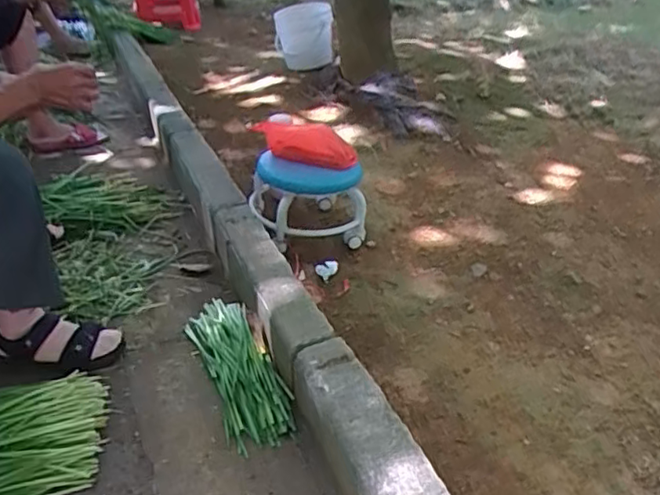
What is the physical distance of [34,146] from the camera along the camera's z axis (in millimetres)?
2190

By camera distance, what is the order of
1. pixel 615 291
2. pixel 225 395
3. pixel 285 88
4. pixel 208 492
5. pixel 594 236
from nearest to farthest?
pixel 208 492 → pixel 225 395 → pixel 615 291 → pixel 594 236 → pixel 285 88

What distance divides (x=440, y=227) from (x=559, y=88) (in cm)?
110.7

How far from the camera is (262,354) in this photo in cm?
113.5

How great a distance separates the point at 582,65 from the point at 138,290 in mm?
2057

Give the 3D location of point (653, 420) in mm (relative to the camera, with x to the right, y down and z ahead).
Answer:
(553, 297, 1053)

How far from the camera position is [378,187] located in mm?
1743

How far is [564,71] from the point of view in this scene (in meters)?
2.450

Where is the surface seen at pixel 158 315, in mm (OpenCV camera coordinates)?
(-363, 144, 1303)

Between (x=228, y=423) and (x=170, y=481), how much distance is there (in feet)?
0.435

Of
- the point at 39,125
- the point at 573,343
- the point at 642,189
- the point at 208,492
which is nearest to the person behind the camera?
the point at 208,492

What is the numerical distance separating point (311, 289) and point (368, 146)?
75.2cm

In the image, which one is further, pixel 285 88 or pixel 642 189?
pixel 285 88

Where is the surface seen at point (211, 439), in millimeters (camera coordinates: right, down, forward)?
(-195, 316, 1009)

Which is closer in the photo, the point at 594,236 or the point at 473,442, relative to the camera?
the point at 473,442

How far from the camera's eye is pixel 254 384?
1088 mm

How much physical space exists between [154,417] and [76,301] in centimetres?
38.5

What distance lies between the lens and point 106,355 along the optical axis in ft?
3.801

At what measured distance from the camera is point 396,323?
4.073 ft

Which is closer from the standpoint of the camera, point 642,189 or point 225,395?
point 225,395

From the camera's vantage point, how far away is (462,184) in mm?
1752

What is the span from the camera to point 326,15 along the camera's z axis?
2.241 m

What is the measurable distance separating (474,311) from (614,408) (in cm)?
32.3
